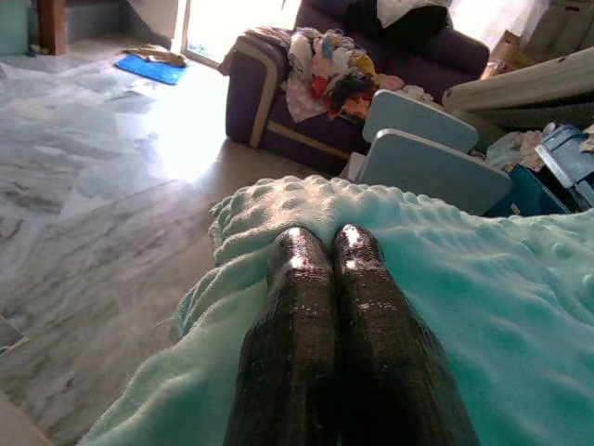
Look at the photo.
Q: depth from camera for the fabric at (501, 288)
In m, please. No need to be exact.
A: approximately 0.12 m
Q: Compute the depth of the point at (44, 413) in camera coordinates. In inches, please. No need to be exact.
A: approximately 31 in
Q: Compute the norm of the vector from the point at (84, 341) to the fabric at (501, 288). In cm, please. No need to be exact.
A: approximately 102 cm
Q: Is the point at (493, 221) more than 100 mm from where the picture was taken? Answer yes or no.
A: yes
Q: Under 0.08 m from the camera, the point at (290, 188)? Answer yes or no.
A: no
